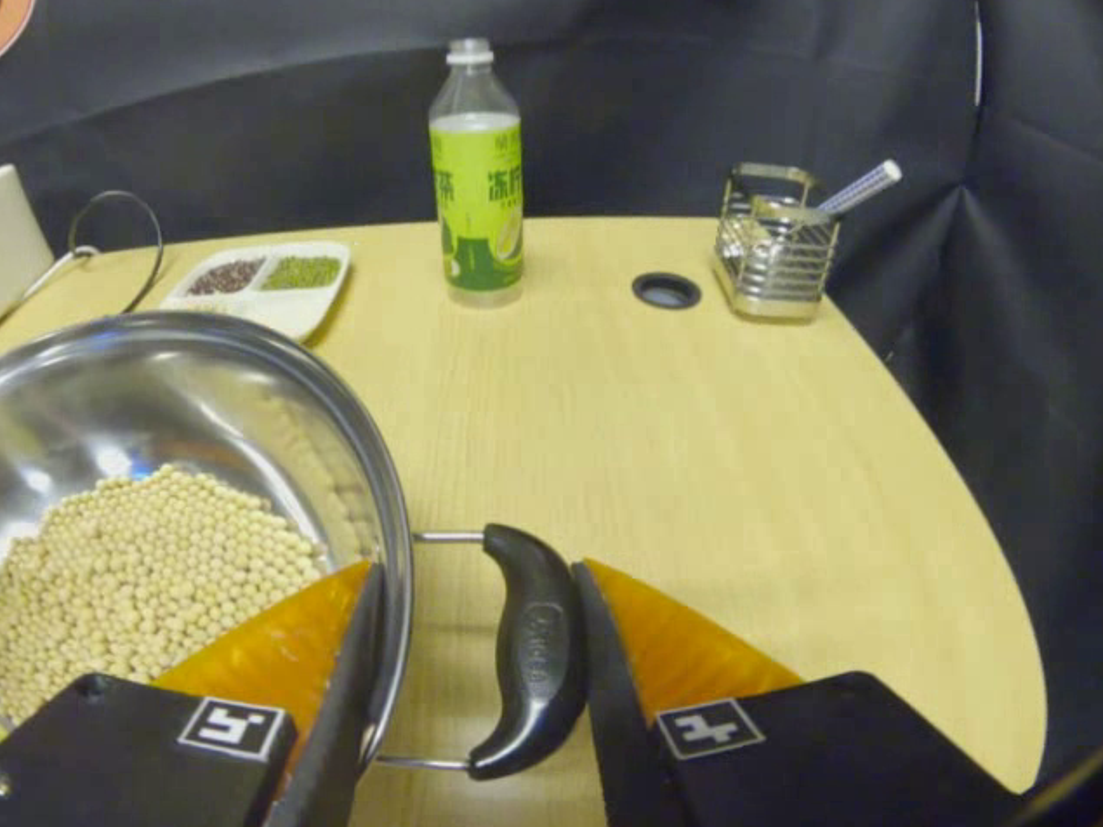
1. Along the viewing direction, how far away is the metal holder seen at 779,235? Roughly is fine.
It's about 34 centimetres away.
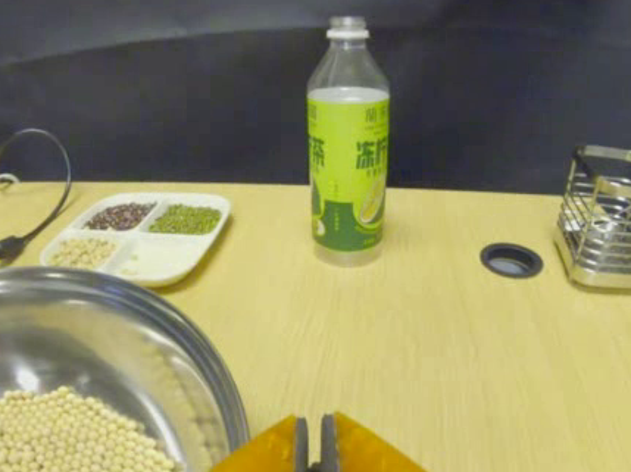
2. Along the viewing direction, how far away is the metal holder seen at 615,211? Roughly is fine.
It's about 30 centimetres away.
